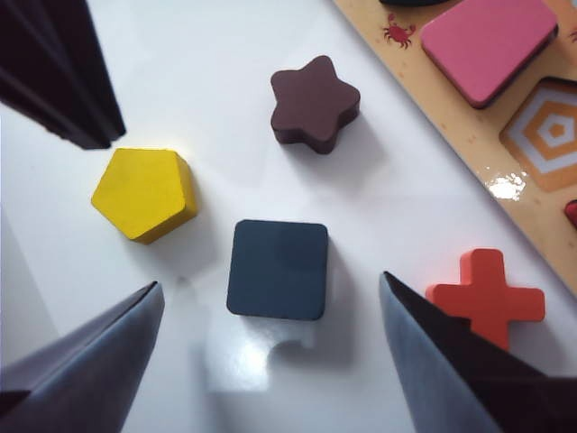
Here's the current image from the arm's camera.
1. From the camera's angle, does the yellow pentagon block located at [145, 194] head right if it's pushed away from the slate-blue cube located at [277, 280]?
no
2. Taking horizontal pixel position as a number rising toward the right, does the slate-blue cube located at [277, 280] score higher than the yellow pentagon block located at [145, 194]?
yes
3. Which side of the puzzle board located at [529, 175] do I nudge, right or left, so it ends up farther from the middle of the image?
left
4. If the picture were mirrored top-to-bottom, would the slate-blue cube located at [277, 280] then sit nearer the top edge than the yellow pentagon block located at [145, 194]?
yes
